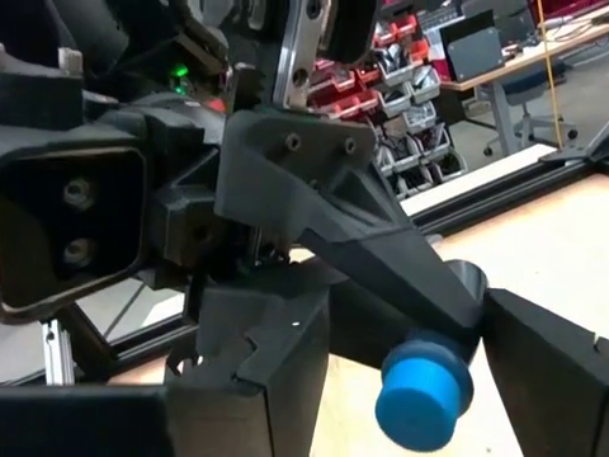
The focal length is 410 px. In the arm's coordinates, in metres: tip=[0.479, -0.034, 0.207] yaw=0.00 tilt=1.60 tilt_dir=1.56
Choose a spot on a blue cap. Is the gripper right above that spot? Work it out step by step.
Blue cap: pixel (425, 396)
Spot straight below the gripper: (403, 301)
Offset right in the image ~ 0.000 m
Offset up in the image ~ -0.031 m
Image right, in the arm's axes = (cos(yaw), sin(yaw)) = (cos(0.00), sin(0.00)) = (1.000, 0.000)
Image up, in the arm's axes = (-sin(yaw), cos(yaw)) = (0.000, 1.000)
Move = offset right * image right + offset up * image up = 0.000 * (1.000, 0.000) + (-0.031) * (0.000, 1.000) = (0.000, -0.031) m
Target = tip + move = (0.479, -0.034) + (0.000, -0.031) = (0.479, -0.065) m
Length of the move = sqrt(0.000**2 + (-0.031)**2) = 0.031 m
Lined up (within 0.02 m)? 0.031 >= 0.02, so no
